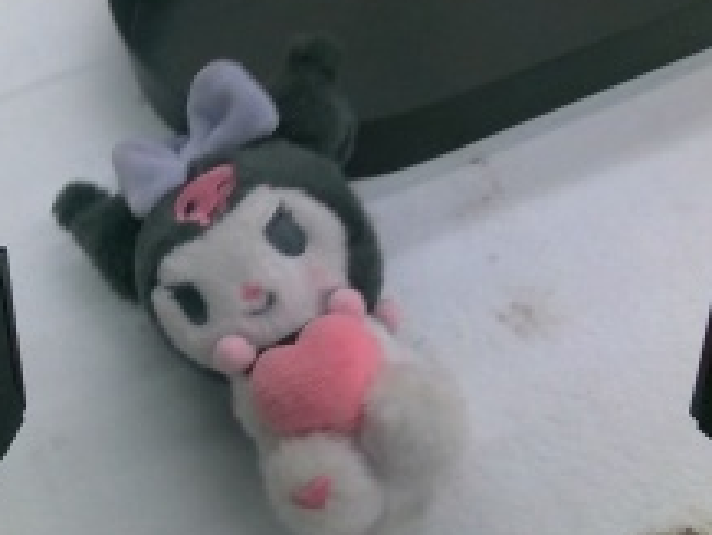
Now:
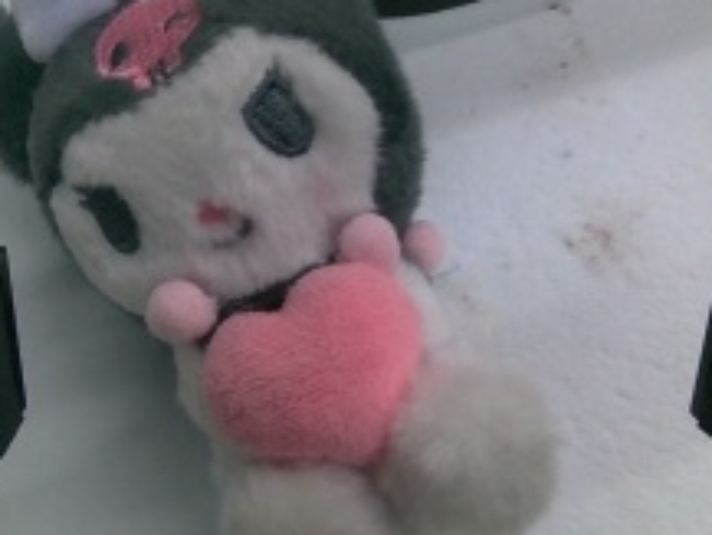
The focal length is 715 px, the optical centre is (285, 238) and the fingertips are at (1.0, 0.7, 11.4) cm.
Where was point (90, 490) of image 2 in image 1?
[181, 511]
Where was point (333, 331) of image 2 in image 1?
[324, 347]
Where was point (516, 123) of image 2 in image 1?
[457, 240]
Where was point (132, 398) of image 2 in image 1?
[208, 446]
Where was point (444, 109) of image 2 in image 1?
[405, 235]
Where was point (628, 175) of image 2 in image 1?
[539, 268]
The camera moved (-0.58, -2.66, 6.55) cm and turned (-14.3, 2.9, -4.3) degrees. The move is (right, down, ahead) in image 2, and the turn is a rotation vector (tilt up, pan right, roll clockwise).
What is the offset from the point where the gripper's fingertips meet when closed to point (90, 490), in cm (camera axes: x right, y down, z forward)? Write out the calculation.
In image 1: (181, 511)
Lens distortion: small
Corrected for the turn = (181, 511) rotated by (14.3, -2.9, 4.3) degrees = (138, 313)
Shift in y = 313 - 490 = -177 px
Pixels from centre = 313 - 238 = 75 px
Depth = (focal length * move down - pixels from centre * move ahead) / shift = (715 * (-2.66) - 75 * 6.55) / (-177) = (-1901.9 - 491.25) / (-177) = -2393.15 / (-177) = 13.5 cm
Right of the camera = (x - centre x) * depth / focal length = (90 - 285) * 13.5 / 715 = -3.7 cm
Down from the camera = (y - centre y) * depth / focal length = (490 - 238) * 13.5 / 715 = 4.8 cm
From the fingertips = (right, down, depth) - fingertips = (-3.7, 4.8, 13.5) - (1.0, 0.7, 11.4) = (-4.7, 4.1, 2.1) cm
Between the fingers? no
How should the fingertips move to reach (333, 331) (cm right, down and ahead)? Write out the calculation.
In image 1: (324, 347)
Lens distortion: small
Corrected for the turn = (324, 347) rotated by (14.3, -2.9, 4.3) degrees = (286, 169)
Shift in y = 169 - 331 = -162 px
Pixels from centre = 169 - 238 = -69 px
Depth = (focal length * move down - pixels from centre * move ahead) / shift = (715 * (-2.66) - (-69) * 6.55) / (-162) = (-1901.9 - (-451.95)) / (-162) = -1449.95 / (-162) = 9.0 cm
Right of the camera = (x - centre x) * depth / focal length = (333 - 285) * 9.0 / 715 = 0.6 cm
Down from the camera = (y - centre y) * depth / focal length = (331 - 238) * 9.0 / 715 = 1.2 cm
From the fingertips = (right, down, depth) - fingertips = (0.6, 1.2, 9.0) - (1.0, 0.7, 11.4) = (-0.4, 0.5, -2.4) cm
Between the fingers? yes
